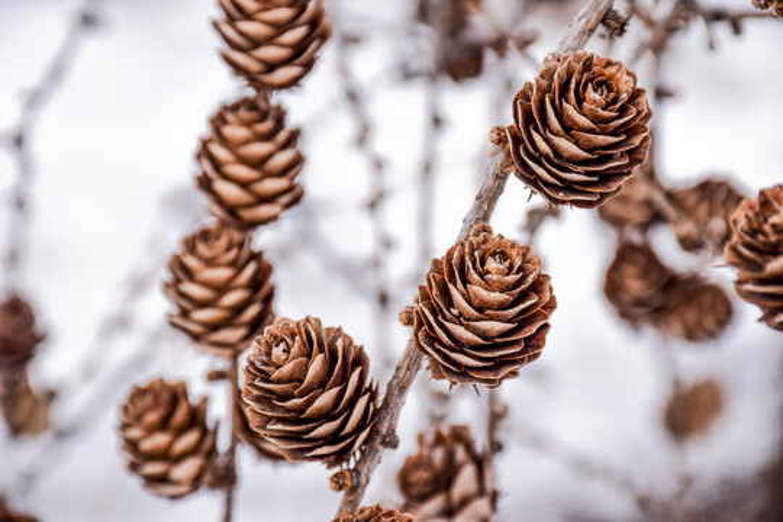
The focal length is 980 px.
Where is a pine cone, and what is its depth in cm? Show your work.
Location: (483, 311)
Endpoints: (454, 383), (509, 239)
Size in pixels = √((509 - 454)² + (383 - 239)²) = 154 px
Actual size ≈ 2.6 cm
Distance from the camera = focal length · actual size / size in pixels = 980 · 2.6 / 154 = 16.5 cm
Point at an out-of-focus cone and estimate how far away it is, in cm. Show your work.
Location: (760, 253)
Endpoints: (759, 193), (767, 324)
Size in pixels = √((767 - 759)² + (324 - 193)²) = 131 px
Actual size ≈ 2.3 cm
Distance from the camera = focal length · actual size / size in pixels = 980 · 2.3 / 131 = 17.2 cm
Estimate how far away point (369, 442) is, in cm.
17.4
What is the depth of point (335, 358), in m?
0.17
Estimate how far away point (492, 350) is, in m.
0.16
